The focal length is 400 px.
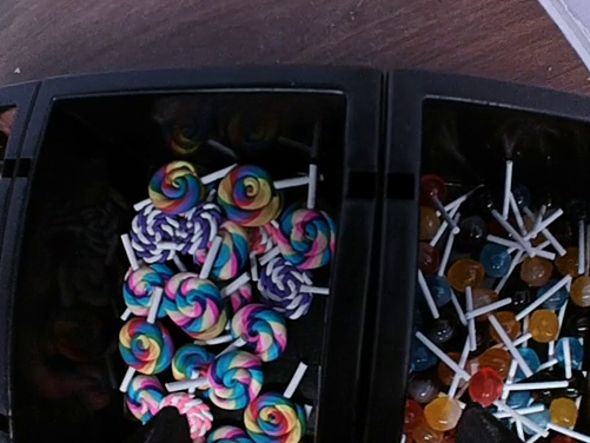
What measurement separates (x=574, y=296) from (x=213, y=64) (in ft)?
0.694

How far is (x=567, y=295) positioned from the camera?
0.466ft

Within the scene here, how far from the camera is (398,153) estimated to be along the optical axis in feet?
0.324

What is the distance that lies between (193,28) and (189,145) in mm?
98

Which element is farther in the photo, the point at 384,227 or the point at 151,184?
the point at 151,184

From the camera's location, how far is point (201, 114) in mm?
128

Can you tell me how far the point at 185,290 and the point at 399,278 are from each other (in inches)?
3.81

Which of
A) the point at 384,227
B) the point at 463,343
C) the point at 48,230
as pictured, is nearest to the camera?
the point at 384,227

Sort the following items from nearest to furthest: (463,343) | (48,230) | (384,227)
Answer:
(384,227) → (48,230) → (463,343)

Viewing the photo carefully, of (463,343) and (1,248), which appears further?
(463,343)

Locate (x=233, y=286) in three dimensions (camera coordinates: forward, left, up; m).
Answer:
(0.162, 0.025, -0.027)

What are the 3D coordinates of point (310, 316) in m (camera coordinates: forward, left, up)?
(0.168, -0.006, -0.041)

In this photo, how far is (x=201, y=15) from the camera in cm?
20.8

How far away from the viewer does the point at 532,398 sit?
0.452 feet

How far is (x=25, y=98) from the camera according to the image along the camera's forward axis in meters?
0.120

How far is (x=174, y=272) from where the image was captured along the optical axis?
0.559 ft

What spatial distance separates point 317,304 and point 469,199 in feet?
0.259

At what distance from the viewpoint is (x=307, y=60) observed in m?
0.193

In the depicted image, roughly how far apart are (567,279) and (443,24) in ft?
0.474

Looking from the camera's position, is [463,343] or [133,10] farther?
[133,10]

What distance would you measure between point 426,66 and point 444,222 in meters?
0.083

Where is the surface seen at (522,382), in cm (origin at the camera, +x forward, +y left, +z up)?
(13.9, -9.4, -6.8)

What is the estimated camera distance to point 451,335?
14.6 cm
